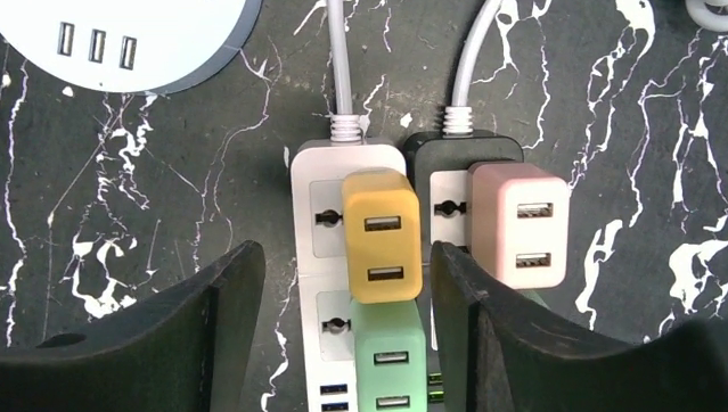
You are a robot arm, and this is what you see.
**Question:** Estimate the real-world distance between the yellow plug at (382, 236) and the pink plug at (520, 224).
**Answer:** 4.8 cm

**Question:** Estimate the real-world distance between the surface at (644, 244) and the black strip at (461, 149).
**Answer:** 12.4 cm

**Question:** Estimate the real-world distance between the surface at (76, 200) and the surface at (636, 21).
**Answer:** 28.0 cm

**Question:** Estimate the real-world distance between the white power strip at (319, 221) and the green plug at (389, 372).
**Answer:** 6.9 cm

